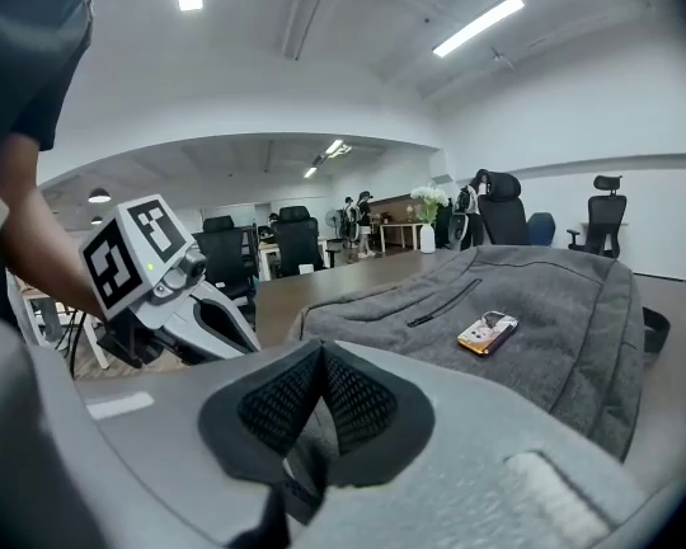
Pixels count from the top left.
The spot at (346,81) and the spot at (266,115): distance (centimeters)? Looks like 136.0cm.
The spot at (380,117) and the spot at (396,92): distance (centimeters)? Looks like 77.0cm.
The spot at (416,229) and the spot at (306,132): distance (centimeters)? Looks like 269.3cm.
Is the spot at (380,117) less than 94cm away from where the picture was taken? no
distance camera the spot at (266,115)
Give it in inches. Its depth is about 65.7in.
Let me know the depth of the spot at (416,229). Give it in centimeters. Somewhere near 366.0cm.
